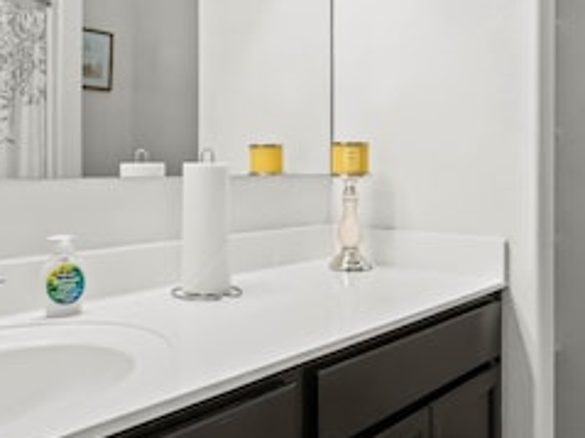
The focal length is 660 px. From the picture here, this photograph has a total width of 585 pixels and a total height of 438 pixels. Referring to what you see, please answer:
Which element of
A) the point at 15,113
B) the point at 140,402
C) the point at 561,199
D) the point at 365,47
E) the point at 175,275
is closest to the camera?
the point at 140,402

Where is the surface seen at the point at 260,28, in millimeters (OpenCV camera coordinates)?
(-83, -529, 1772)

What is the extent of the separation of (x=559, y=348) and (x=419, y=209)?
3.54 ft

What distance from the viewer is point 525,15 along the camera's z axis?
155cm

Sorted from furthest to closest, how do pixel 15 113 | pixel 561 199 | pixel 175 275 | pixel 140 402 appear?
pixel 561 199 → pixel 175 275 → pixel 15 113 → pixel 140 402

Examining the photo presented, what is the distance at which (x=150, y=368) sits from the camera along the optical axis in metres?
0.96

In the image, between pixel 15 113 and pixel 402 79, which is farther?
pixel 402 79

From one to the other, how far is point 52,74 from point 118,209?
1.04 feet

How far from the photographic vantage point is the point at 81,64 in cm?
137

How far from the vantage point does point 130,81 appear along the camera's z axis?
4.79 feet

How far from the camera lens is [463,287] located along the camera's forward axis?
1.54 meters

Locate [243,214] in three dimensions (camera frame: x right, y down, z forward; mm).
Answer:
(-125, -21, 1758)

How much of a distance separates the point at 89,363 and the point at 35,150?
1.48ft

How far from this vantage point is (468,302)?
58.9 inches

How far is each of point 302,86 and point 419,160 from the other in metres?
0.40

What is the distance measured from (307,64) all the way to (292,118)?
0.17m

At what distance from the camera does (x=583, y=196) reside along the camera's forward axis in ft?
7.80

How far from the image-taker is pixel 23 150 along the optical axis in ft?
4.24

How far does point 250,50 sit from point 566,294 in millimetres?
1510

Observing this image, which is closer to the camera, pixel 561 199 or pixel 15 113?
pixel 15 113

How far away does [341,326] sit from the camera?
3.87ft

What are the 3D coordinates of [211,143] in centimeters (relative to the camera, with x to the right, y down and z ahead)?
(-20, -20, 167)

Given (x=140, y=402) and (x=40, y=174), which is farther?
(x=40, y=174)
